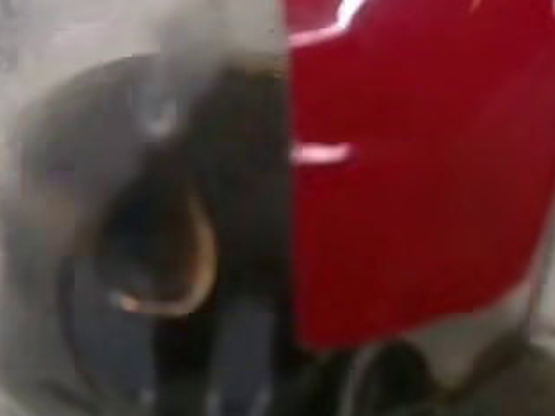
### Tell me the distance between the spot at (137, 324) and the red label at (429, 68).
2.2 inches

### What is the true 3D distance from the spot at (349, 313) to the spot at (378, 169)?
0.8 inches

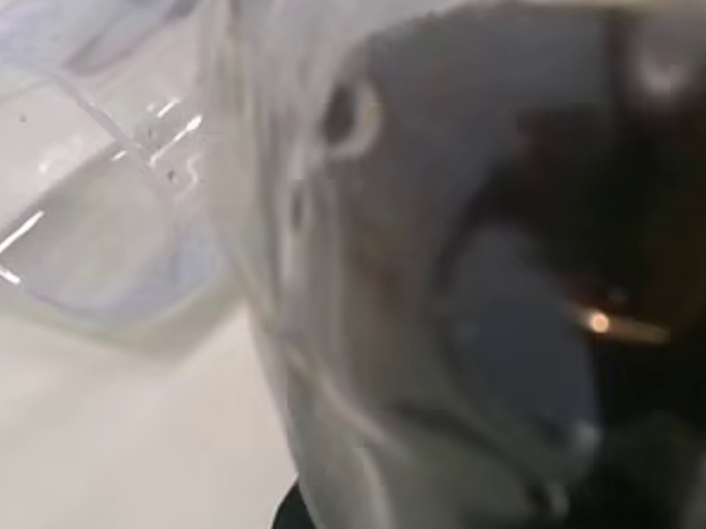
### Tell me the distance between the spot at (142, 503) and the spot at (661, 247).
4.7 inches

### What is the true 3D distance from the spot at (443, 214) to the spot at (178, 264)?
5.2 inches

